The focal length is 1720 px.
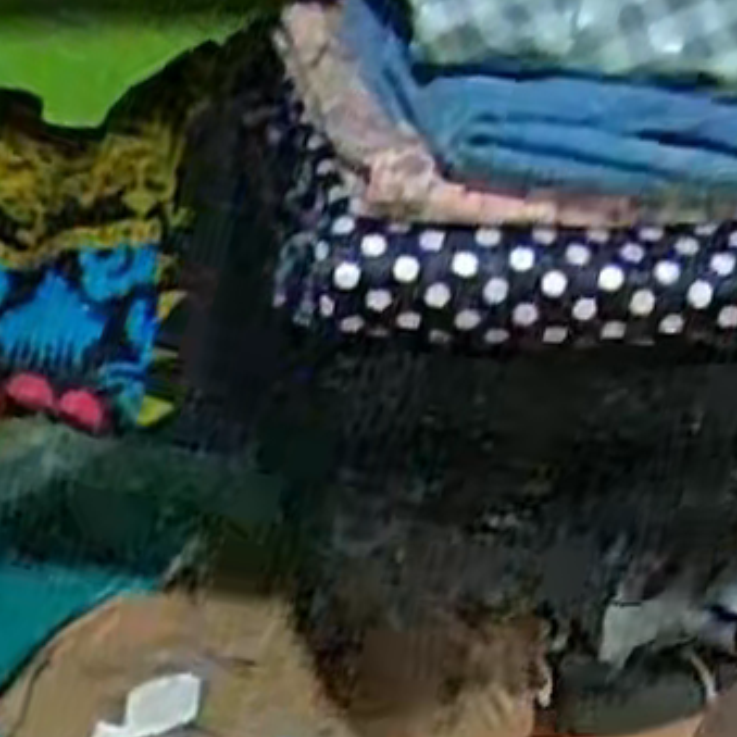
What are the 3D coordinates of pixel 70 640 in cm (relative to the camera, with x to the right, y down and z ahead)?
(-17.0, 15.5, 97.2)

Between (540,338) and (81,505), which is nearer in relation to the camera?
(540,338)

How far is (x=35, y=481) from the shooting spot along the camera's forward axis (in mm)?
1109

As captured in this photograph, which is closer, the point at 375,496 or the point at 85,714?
the point at 375,496

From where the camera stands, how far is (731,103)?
69.6cm

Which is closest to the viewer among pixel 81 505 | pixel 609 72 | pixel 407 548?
pixel 609 72

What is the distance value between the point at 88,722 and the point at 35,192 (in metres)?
0.29

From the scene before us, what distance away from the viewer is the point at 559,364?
29.61 inches

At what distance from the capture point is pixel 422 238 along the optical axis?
0.71 metres

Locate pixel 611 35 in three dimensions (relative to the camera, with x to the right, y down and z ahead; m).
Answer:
(0.094, -0.127, 0.682)

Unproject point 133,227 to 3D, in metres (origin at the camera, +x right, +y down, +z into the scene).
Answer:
(-0.117, -0.070, 0.872)

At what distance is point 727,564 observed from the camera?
92.2 centimetres

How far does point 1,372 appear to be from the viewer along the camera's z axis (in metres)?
0.80

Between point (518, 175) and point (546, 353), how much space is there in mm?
85

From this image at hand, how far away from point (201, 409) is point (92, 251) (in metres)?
0.11

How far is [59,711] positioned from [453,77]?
1.442ft

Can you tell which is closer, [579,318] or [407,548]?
[579,318]

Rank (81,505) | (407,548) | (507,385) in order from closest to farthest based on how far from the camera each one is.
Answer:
(507,385) → (407,548) → (81,505)

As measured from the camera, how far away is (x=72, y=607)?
39.97 inches

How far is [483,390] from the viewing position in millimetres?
759

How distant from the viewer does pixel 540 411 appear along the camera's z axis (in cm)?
77.6

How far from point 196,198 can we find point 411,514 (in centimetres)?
19.5

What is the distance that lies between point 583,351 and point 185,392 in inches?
7.19
